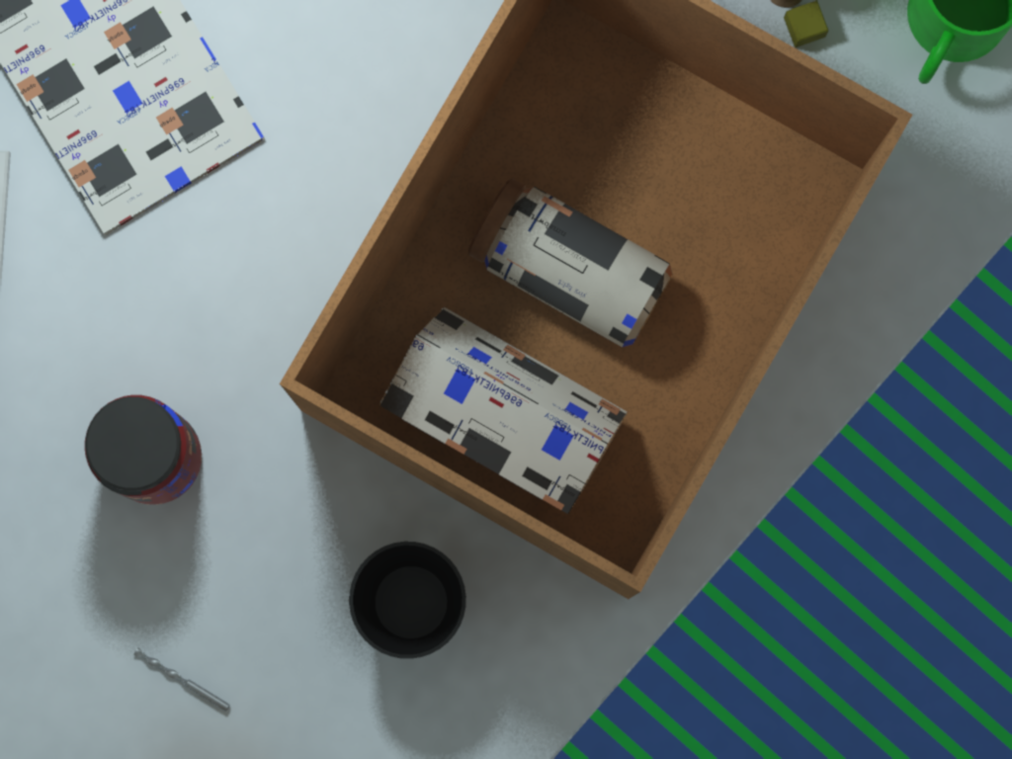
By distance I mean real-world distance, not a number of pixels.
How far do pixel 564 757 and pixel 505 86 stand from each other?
0.930m

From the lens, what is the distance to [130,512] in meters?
2.319

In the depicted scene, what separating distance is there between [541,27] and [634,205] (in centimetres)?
16.3

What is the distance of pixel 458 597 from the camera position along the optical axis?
7.375ft

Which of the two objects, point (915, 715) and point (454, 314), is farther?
point (915, 715)

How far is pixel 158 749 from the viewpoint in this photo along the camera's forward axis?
2.300 m

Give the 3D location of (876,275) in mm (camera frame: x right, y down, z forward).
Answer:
(296, -83, 2337)

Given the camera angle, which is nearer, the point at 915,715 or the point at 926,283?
the point at 926,283

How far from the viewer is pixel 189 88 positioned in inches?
92.15

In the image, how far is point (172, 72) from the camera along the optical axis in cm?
234.2

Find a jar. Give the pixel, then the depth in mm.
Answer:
(142, 450), 2185 mm

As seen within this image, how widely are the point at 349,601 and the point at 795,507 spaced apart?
93.4cm

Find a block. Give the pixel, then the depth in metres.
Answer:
(805, 24), 2.330 metres

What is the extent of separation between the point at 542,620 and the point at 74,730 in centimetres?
37.8

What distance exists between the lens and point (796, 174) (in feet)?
7.683

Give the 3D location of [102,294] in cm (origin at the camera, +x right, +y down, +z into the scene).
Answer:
(-32.3, -6.8, 233.6)

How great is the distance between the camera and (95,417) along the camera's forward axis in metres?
2.188

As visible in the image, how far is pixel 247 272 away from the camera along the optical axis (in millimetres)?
2338
